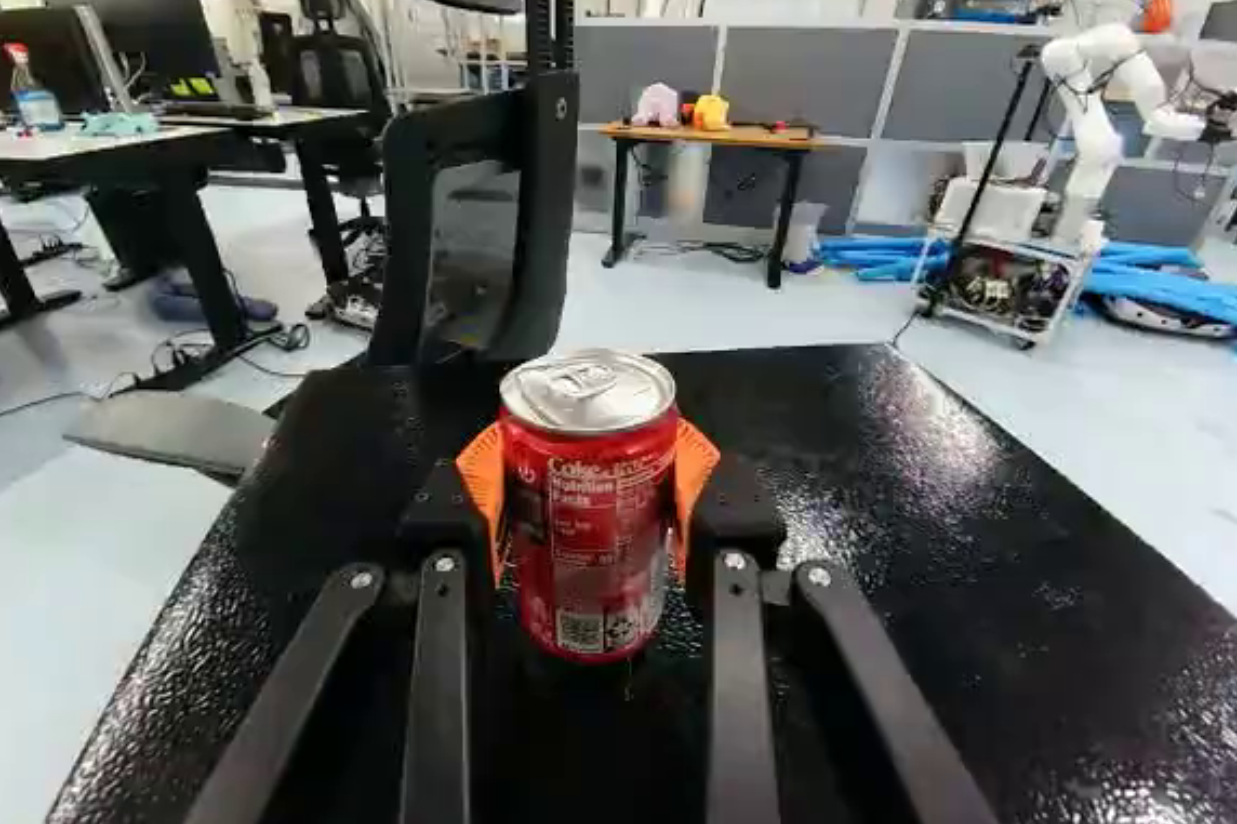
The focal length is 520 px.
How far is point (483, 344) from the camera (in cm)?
51.5
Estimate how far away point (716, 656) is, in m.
0.104
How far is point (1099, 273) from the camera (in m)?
2.402
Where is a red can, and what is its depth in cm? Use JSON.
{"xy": [589, 504], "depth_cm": 15.7}
